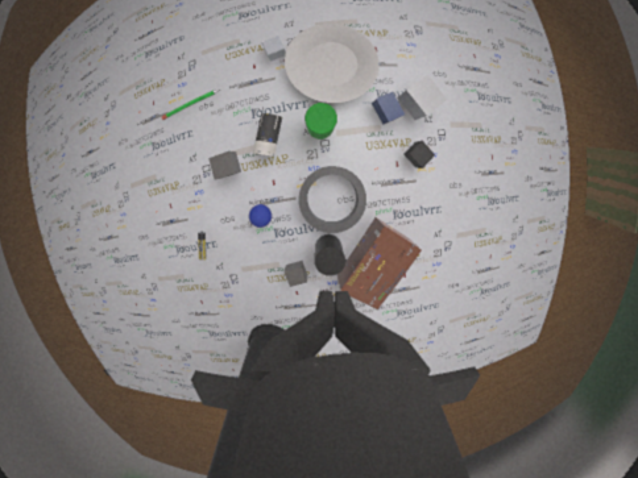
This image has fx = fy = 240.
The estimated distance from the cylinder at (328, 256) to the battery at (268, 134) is 7.6 inches.
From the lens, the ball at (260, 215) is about 13.7 inches away.
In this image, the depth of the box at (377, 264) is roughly 13.7 inches.
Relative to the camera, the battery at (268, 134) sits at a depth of 12.5 inches.
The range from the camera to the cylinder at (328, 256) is 13.4 inches.
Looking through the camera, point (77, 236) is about 15.5 inches away.
